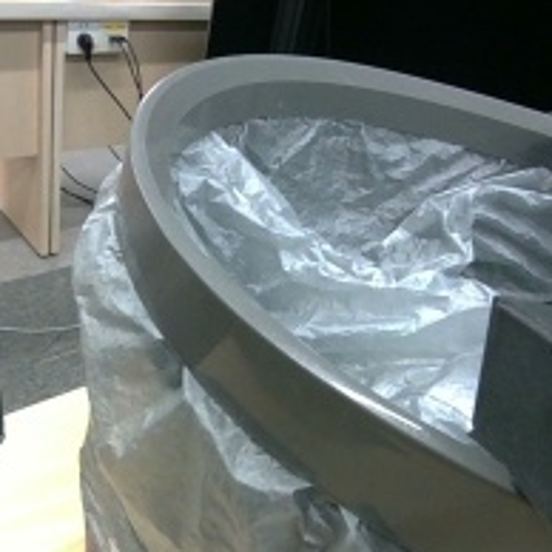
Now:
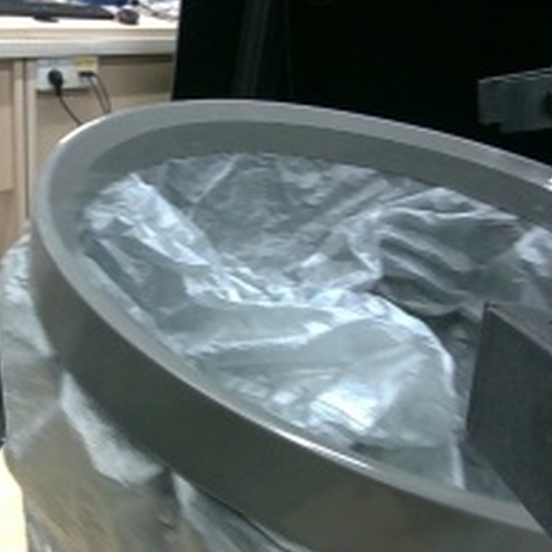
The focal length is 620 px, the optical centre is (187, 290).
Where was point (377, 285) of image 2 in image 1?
[465, 270]
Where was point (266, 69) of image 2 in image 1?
[303, 40]
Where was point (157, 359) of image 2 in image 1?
[299, 354]
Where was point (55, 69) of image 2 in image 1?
[85, 33]
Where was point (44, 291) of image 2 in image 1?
[143, 264]
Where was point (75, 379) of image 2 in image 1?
[192, 370]
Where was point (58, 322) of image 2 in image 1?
[163, 301]
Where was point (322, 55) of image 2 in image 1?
[363, 27]
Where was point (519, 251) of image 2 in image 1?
out of view
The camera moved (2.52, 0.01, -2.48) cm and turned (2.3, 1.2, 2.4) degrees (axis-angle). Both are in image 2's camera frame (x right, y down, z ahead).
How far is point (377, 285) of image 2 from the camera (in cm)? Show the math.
In image 1: (465, 270)
Lens distortion: small
Corrected for the turn = (465, 270) rotated by (-2.3, -1.2, -2.4) degrees = (449, 284)
Shift in x = 449 - 377 = 72 px
Pixels from centre = 449 - 187 = 262 px
Depth = (focal length * move right - pixels from centre * move ahead) / shift = (620 * 2.52 - 262 * (-2.48)) / 72 = (1562.4 - (-649.76)) / 72 = 2212.16 / 72 = 30.7 cm
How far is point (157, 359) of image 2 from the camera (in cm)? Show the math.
In image 1: (299, 354)
Lens distortion: small
Corrected for the turn = (299, 354) rotated by (-2.3, -1.2, -2.4) degrees = (289, 374)
Shift in x = 289 - 157 = 132 px
Pixels from centre = 289 - 187 = 102 px
Depth = (focal length * move right - pixels from centre * move ahead) / shift = (620 * 2.52 - 102 * (-2.48)) / 132 = (1562.4 - (-252.96)) / 132 = 1815.36 / 132 = 13.8 cm
